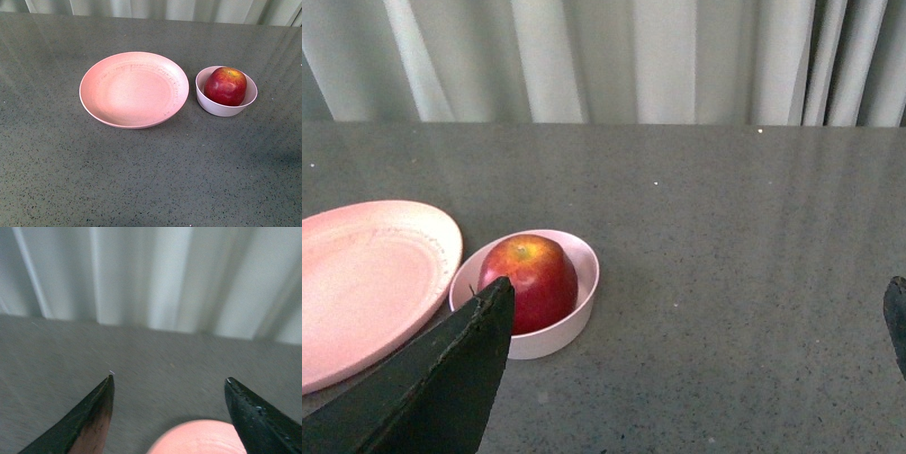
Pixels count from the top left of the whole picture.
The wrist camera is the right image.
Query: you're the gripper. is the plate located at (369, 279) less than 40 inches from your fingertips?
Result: yes
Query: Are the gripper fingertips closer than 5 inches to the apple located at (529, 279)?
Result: no
